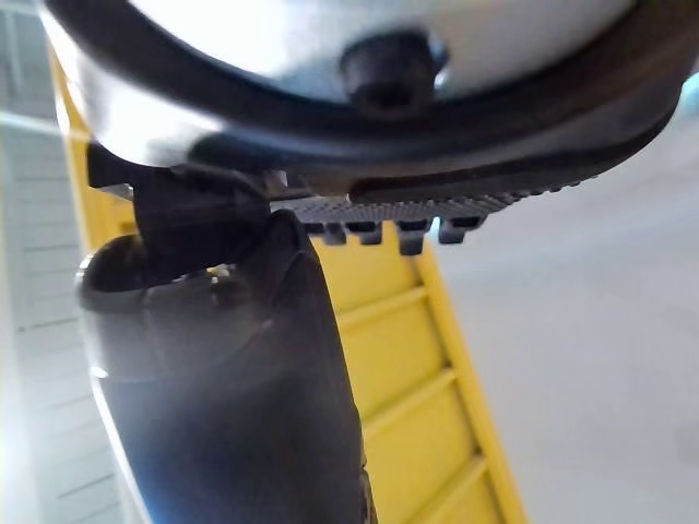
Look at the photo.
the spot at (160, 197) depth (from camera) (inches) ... 2.6
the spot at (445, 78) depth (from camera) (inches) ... 2.1
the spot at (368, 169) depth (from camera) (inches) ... 2.4
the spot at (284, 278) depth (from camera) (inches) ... 2.5
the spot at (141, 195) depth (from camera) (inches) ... 2.6
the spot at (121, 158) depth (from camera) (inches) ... 2.7
